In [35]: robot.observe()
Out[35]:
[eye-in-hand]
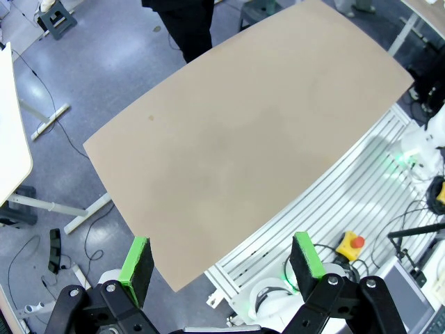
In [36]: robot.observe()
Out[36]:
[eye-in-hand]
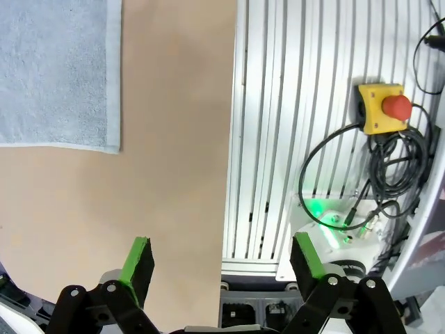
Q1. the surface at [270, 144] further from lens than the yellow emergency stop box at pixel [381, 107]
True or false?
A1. True.

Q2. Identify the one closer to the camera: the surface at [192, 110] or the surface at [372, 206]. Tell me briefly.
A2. Should be the surface at [192, 110].

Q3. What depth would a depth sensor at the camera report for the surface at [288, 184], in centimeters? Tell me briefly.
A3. Around 46.6 cm.

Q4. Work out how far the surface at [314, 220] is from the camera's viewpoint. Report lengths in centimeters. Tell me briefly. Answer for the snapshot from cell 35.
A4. 82.1 cm, roughly.

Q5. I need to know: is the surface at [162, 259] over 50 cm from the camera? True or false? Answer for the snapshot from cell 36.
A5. False.

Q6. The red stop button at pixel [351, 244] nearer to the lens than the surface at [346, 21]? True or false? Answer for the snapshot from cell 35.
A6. True.

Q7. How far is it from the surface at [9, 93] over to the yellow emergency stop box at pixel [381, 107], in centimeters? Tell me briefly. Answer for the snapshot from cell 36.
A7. I'd say 56.7 cm.

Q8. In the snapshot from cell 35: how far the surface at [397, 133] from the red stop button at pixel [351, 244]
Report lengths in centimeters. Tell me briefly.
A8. approx 52.8 cm

